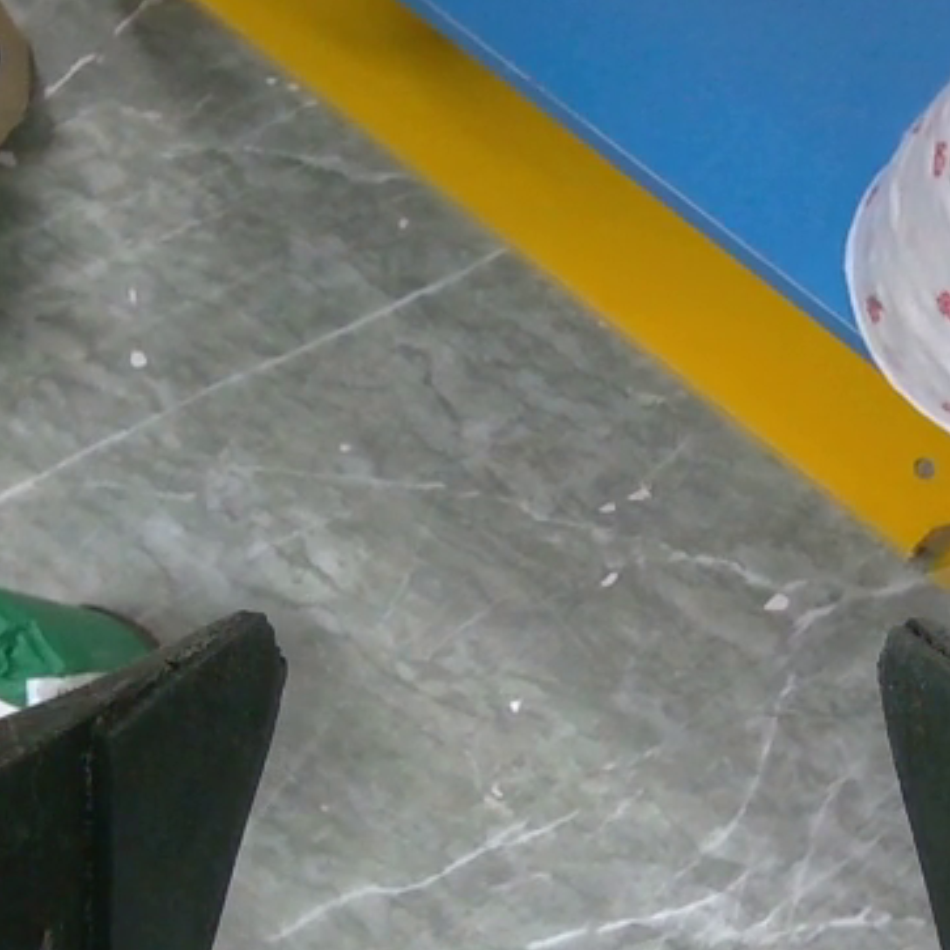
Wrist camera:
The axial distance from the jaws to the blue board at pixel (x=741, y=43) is 25.6 cm.
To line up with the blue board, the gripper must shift right.
